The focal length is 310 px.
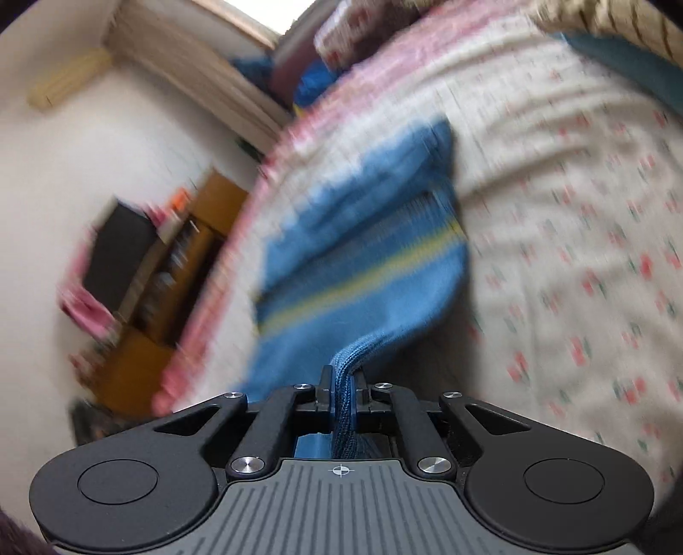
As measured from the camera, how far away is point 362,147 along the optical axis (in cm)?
56.2

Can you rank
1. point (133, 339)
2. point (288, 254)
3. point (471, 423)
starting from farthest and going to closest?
1. point (133, 339)
2. point (288, 254)
3. point (471, 423)

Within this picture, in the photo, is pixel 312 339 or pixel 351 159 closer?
pixel 312 339

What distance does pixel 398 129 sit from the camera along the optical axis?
48.4cm

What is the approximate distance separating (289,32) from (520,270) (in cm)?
267.3

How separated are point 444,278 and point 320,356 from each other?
0.157m

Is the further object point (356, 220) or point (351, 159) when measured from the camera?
point (351, 159)

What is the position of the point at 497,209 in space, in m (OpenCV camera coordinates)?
(0.137, -0.074, 0.251)

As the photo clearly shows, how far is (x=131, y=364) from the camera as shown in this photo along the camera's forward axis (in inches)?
44.79

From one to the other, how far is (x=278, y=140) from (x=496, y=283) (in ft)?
8.268

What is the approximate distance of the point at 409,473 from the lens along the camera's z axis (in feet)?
0.182

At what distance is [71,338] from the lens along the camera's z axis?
1.268 meters

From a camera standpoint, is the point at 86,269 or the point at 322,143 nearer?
the point at 322,143

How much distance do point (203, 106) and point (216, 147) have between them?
396 mm

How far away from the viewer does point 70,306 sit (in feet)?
4.048

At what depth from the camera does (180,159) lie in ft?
6.851

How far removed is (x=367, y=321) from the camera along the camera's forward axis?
0.305m

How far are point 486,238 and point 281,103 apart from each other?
101.30 inches

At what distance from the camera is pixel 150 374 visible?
117.8cm

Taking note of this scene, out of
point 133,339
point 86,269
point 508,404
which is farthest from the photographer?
point 86,269

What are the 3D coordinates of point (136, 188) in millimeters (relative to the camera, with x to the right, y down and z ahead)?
(-1424, -731, 1785)

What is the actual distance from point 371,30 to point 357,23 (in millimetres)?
89

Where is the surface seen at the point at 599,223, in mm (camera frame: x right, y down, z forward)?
(183, -51, 168)
